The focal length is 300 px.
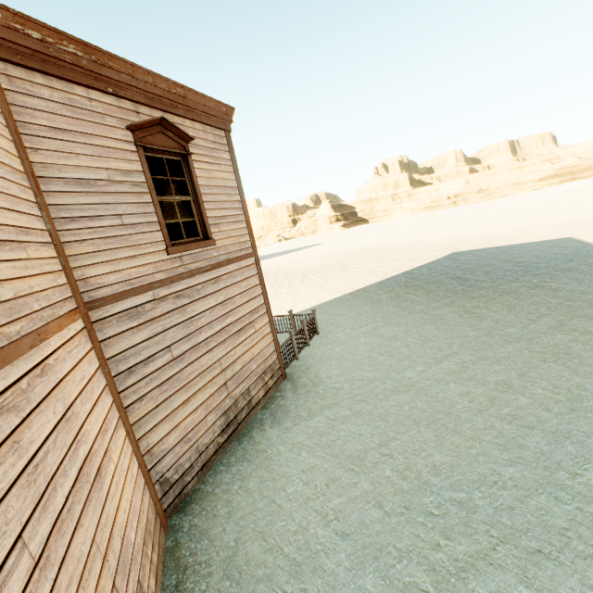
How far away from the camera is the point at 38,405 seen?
245 centimetres

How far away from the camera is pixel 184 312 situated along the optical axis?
17.9 ft

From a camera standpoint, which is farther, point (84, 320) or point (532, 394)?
point (532, 394)

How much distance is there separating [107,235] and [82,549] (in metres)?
3.63

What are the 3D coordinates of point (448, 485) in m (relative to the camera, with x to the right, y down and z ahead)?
(2.27, 2.82, 4.42)

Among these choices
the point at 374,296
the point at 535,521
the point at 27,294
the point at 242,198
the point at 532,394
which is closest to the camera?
the point at 27,294

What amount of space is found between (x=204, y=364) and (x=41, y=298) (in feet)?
10.5

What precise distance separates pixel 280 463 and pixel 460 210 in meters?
74.4

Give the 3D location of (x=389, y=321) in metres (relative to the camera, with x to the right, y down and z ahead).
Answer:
(3.50, 0.96, 11.15)

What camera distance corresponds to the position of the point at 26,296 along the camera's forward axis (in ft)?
8.93

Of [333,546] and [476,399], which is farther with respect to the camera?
[476,399]

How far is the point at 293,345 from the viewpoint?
9.47 metres

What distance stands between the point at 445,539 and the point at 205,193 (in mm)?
6913

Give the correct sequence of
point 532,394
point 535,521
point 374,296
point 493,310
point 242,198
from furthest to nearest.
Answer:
point 374,296
point 493,310
point 242,198
point 532,394
point 535,521

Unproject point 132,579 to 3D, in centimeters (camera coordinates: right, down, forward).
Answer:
(-176, 304, 319)

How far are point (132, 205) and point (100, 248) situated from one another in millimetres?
939

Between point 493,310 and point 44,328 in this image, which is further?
point 493,310

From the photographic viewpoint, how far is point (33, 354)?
102 inches

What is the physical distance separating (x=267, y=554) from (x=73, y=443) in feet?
9.70

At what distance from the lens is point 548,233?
2112cm

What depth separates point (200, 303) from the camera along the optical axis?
5.84 m

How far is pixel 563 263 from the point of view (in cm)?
1376

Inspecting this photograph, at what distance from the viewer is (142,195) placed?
191 inches
